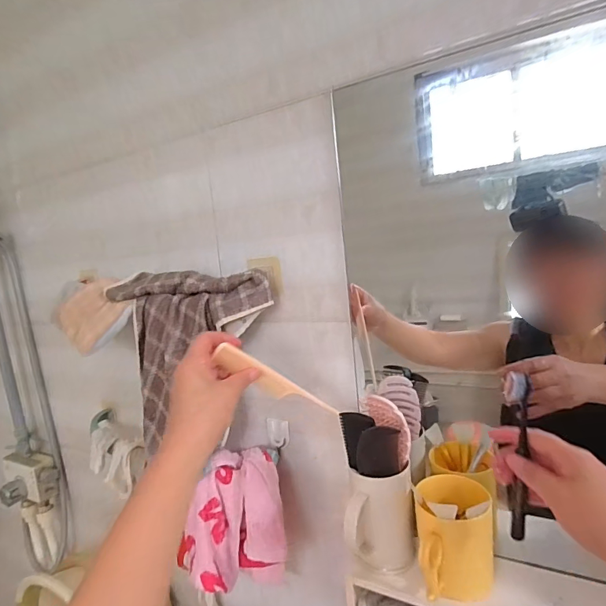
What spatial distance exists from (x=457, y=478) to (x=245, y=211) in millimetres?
475

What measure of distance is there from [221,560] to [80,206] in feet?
2.201

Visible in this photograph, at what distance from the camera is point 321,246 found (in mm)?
551

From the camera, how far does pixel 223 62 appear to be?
590mm

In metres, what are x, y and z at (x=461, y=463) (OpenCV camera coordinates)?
(0.230, 0.232, 0.578)

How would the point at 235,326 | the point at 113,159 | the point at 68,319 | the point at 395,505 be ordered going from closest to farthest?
the point at 395,505
the point at 235,326
the point at 68,319
the point at 113,159

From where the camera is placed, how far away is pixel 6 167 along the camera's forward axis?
97.1 cm

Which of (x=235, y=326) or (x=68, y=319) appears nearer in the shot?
(x=235, y=326)

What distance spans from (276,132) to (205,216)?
0.578 ft

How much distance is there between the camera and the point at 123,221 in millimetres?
722

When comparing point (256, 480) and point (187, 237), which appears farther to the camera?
point (187, 237)

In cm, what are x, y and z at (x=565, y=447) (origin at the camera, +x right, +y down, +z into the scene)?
(21.8, 12.0, 33.1)

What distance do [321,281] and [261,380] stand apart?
0.186 meters

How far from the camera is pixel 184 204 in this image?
26.01 inches

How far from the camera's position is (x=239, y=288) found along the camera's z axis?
56.7 cm

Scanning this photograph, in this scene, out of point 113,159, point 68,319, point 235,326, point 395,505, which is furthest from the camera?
point 113,159

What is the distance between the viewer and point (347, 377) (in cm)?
55.9

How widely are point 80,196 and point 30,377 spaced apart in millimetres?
505

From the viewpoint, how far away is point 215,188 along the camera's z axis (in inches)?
24.85

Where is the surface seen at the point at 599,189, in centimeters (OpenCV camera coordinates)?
(158.9, -60.5, 213.4)

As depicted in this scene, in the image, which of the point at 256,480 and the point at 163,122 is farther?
the point at 163,122

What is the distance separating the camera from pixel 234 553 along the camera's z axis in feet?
1.992

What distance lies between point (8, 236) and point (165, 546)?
0.902 m
